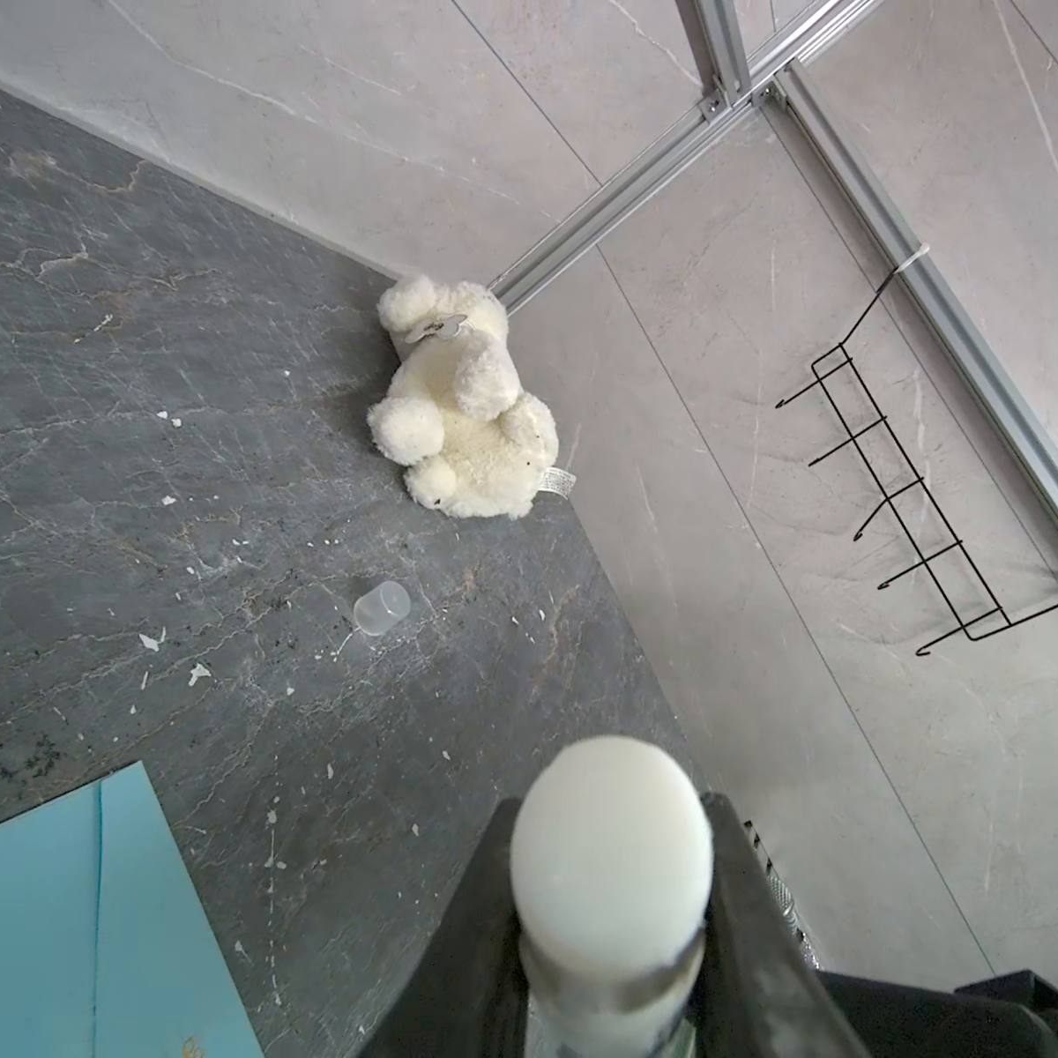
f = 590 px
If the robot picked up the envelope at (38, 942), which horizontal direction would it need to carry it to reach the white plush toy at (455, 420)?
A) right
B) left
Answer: A
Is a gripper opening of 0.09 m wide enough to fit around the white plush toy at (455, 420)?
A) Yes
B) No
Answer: B
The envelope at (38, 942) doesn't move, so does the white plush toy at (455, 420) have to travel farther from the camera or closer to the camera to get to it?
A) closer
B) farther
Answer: A
